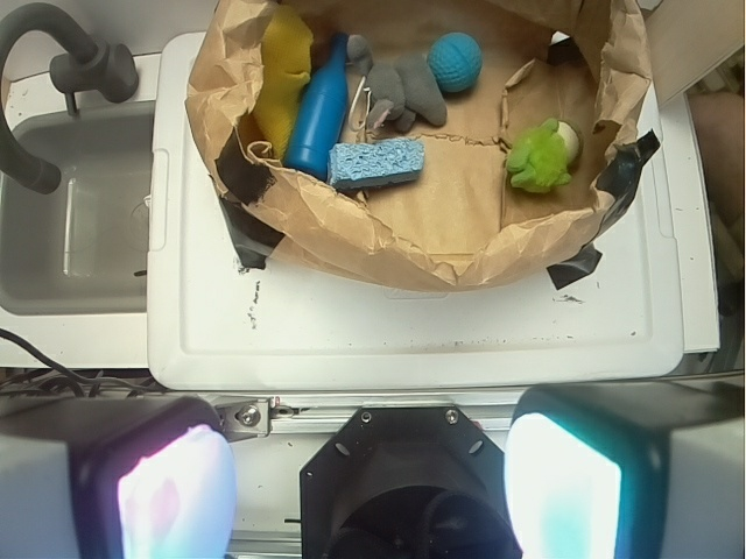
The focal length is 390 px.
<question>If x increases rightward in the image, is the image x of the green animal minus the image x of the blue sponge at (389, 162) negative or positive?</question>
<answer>Positive</answer>
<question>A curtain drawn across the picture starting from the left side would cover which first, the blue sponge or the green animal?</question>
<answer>The blue sponge</answer>
